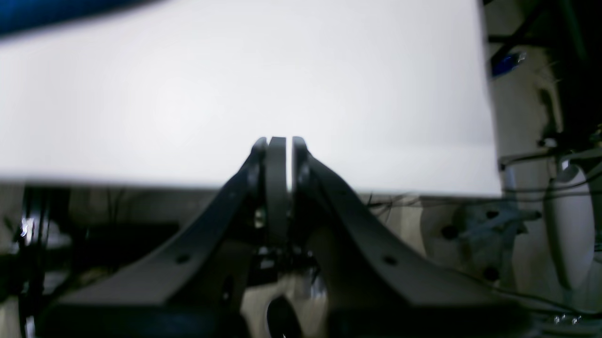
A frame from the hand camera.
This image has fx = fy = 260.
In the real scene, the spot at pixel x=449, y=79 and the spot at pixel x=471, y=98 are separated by 0.047 metres, point to point.
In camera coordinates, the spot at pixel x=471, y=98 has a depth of 0.324 metres.
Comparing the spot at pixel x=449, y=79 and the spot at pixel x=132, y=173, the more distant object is the spot at pixel x=449, y=79.
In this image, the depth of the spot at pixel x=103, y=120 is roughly 0.134 metres.
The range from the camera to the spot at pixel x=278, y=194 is 0.095 metres.
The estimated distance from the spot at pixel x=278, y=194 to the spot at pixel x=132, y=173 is 0.092 metres.
